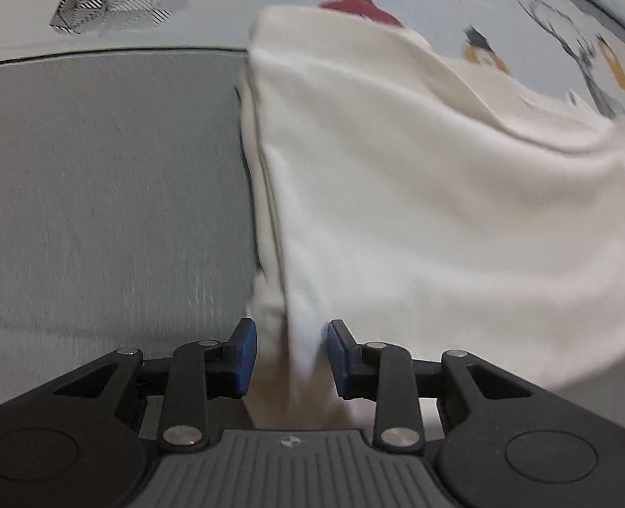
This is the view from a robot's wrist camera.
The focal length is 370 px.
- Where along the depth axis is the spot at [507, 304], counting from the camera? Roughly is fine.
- 21 centimeters
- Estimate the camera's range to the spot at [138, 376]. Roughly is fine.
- 8 centimeters
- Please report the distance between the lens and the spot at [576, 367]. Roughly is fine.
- 23 centimeters
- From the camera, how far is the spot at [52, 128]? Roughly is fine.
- 19 centimeters
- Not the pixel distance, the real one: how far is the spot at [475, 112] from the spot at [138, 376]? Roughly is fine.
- 24 centimeters
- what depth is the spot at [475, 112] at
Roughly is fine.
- 22 centimeters
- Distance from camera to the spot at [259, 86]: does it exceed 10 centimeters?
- yep
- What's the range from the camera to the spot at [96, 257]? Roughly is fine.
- 19 centimeters
